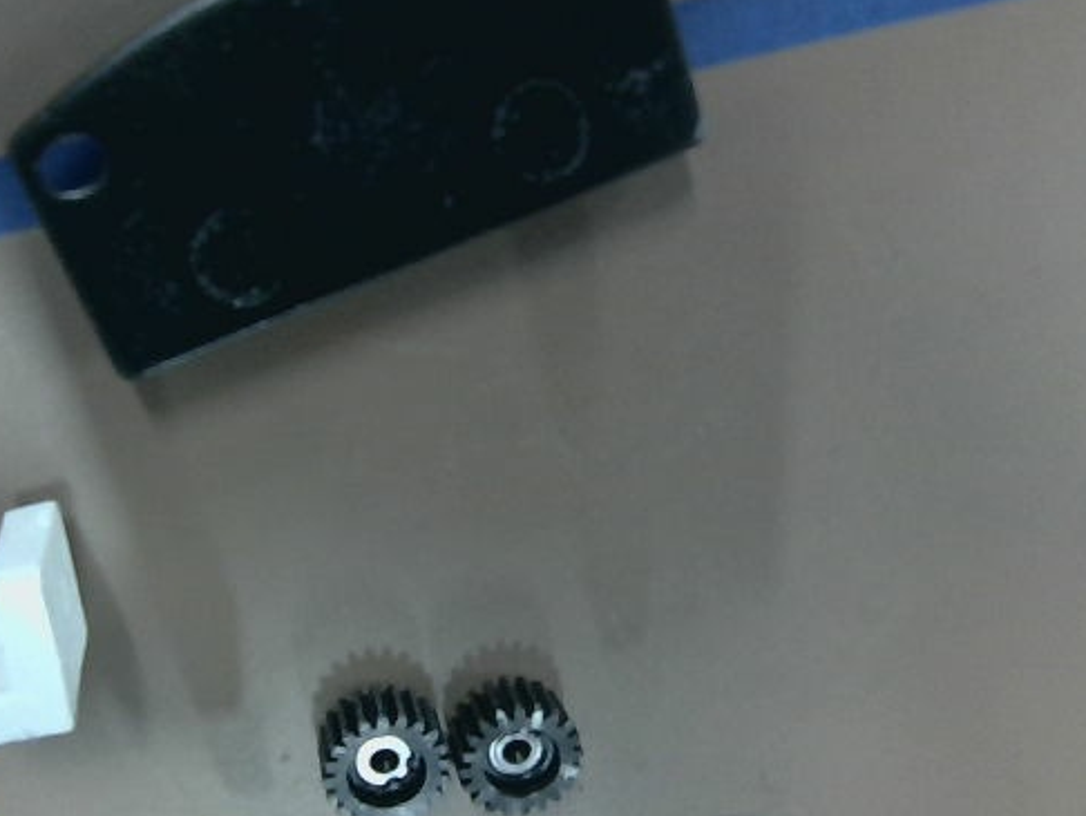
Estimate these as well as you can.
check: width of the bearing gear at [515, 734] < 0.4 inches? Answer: No
